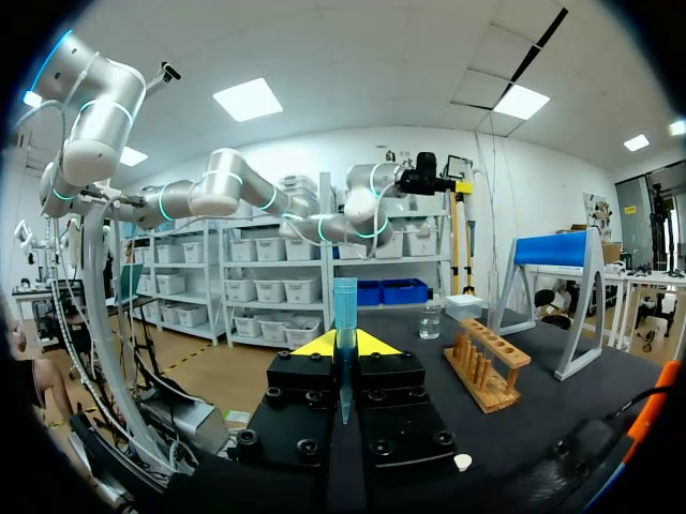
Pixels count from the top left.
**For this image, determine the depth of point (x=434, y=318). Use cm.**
Somewhere near 57 cm.

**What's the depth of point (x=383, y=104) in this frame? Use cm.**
It's roughly 211 cm from the lens.

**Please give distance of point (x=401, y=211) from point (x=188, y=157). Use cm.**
Somewhere around 336 cm.

